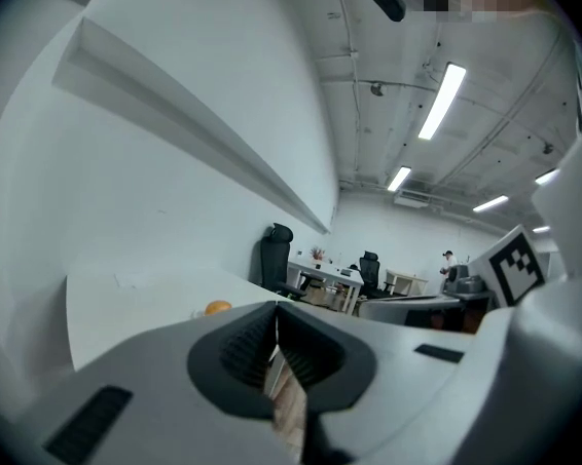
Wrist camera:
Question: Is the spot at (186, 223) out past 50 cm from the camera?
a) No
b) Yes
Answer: b) Yes

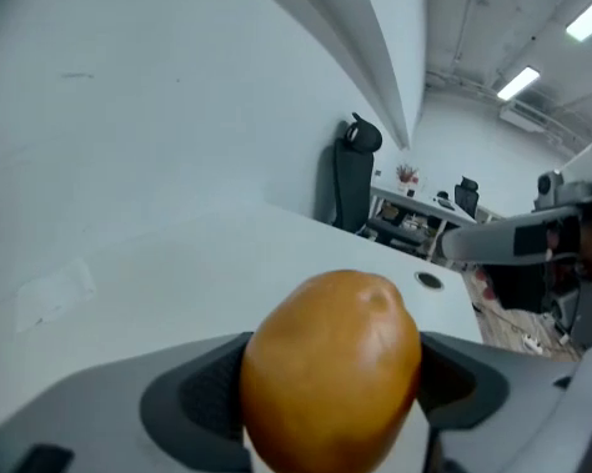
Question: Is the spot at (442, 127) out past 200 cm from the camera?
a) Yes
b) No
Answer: a) Yes

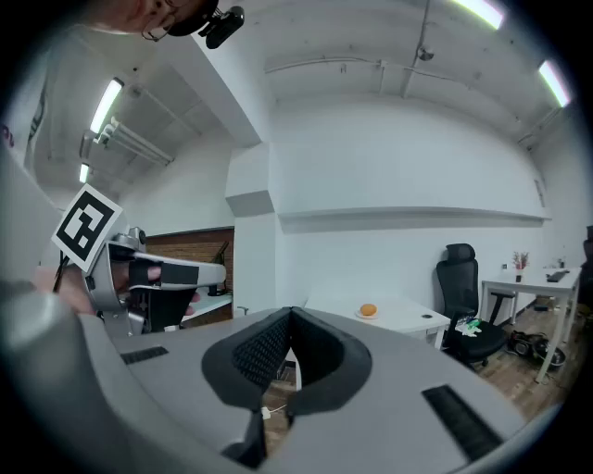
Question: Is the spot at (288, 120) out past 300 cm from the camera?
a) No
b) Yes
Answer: a) No

